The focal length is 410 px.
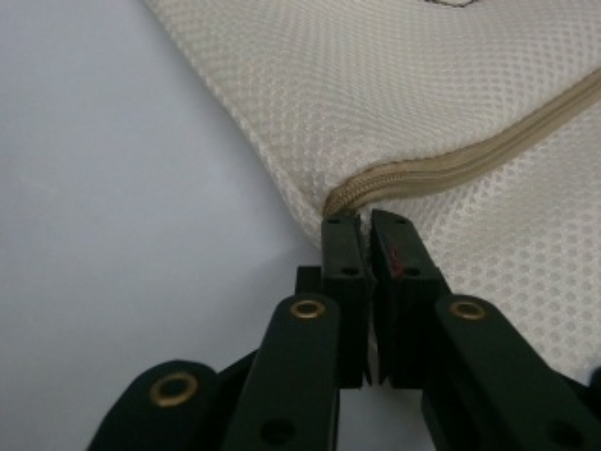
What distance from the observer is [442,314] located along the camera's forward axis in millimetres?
69

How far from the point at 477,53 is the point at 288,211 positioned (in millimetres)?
107

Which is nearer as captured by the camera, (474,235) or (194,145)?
(474,235)

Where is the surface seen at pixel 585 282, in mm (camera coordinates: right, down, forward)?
(74, 15, 102)

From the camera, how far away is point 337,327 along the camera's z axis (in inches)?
2.60

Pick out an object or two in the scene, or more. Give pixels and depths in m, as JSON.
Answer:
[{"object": "woven tan zip", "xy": [487, 156], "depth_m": 0.130}, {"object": "bag", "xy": [526, 121], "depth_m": 0.141}]

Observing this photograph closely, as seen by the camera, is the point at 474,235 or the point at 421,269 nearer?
the point at 421,269

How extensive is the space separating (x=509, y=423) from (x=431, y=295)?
1.20 inches

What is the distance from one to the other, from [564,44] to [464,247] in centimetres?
10.8

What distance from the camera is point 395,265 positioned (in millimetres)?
81

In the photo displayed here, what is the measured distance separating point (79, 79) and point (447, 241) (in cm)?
15.2

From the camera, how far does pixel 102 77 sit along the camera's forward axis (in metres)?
0.166

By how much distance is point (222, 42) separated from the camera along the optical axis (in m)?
0.157

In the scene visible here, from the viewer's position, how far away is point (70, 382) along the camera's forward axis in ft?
0.365

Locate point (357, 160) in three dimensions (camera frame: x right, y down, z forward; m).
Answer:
(0.016, -0.018, 0.114)

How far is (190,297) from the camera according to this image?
0.399ft

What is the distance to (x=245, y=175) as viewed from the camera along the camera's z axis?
140mm

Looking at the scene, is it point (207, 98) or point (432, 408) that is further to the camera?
point (207, 98)
